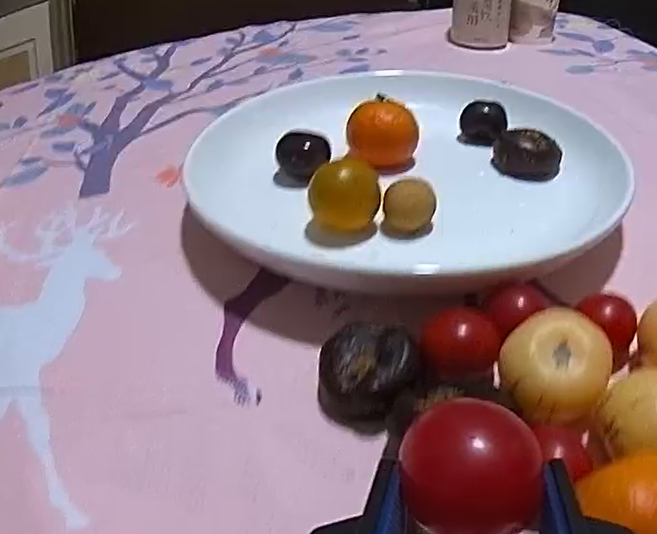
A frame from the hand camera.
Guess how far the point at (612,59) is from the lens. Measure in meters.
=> 0.578 m
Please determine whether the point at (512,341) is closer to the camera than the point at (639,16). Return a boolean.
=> true
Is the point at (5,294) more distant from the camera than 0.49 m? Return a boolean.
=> false
